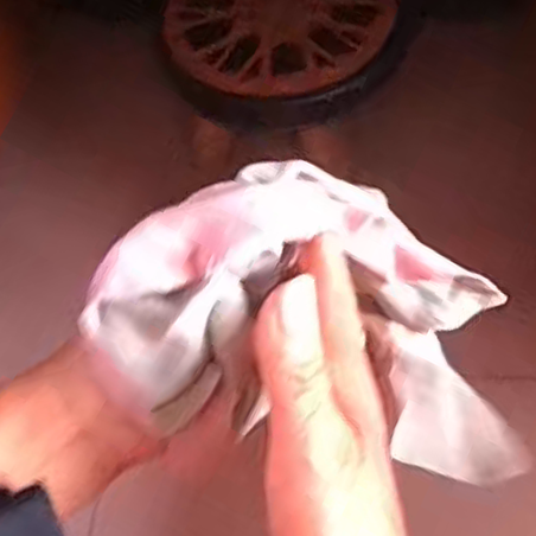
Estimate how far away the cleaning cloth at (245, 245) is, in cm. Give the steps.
Endpoints: (79, 334), (491, 406)
True size: about 19.8 cm
Apparent size = sqrt((491 - 79)^2 + (406 - 334)^2) = 418 px
Focal length: about 780 px
Depth = focal length * true size / apparent size = 780 * 19.8 / 418 = 36.9 cm
